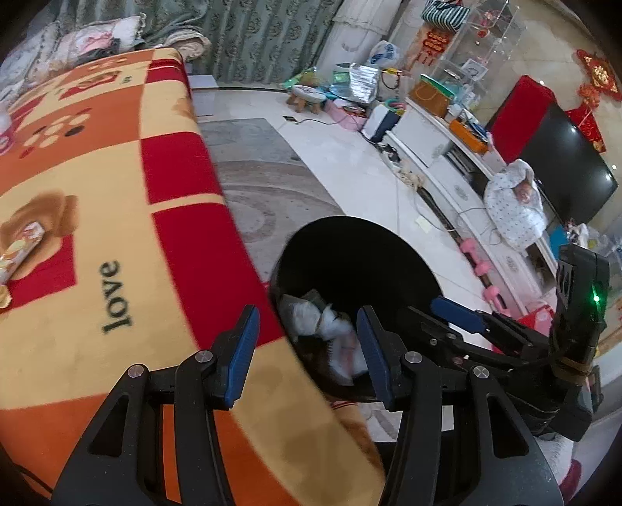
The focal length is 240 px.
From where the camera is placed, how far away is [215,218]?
0.644ft

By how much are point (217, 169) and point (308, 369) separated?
3.185 feet

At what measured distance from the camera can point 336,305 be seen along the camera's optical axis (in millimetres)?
391

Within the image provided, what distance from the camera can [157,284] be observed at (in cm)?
14.6

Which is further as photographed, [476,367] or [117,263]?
[117,263]

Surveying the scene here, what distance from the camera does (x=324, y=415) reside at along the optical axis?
0.455ft

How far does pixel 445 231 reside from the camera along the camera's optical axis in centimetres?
129.7

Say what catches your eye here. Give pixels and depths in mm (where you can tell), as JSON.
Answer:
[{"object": "snack wrapper", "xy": [19, 249]}, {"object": "blanket", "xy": [116, 233], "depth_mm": 152}, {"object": "white TV cabinet", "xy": [442, 157], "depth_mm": 1253}]

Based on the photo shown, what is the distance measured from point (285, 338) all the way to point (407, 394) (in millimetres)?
113

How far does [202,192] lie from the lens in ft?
0.675

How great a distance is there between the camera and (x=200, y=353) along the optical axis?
0.256 feet

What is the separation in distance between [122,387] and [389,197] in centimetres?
137.0

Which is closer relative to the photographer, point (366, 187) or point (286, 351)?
point (286, 351)

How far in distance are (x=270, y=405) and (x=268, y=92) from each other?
6.982ft

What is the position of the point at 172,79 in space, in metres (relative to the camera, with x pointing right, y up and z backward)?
(-0.288, 0.372, -0.348)

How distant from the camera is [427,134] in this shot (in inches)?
50.35

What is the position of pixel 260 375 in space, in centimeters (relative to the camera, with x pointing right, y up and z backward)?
(-3.0, -7.8, -13.9)

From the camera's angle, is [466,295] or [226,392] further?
[466,295]
